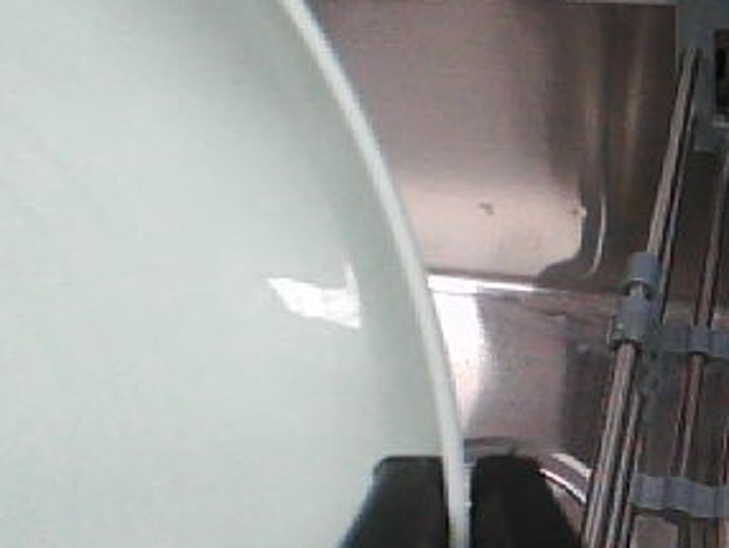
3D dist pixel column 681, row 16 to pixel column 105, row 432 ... 42.5 cm.
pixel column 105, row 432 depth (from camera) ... 16.0 cm.
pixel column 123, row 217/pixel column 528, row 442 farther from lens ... Pixel column 528, row 442.
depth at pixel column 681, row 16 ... 52.9 cm.
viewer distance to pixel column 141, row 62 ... 15.8 cm.
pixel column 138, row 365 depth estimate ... 15.9 cm.
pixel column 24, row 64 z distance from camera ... 16.2 cm.
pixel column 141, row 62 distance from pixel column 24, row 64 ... 1.6 cm.
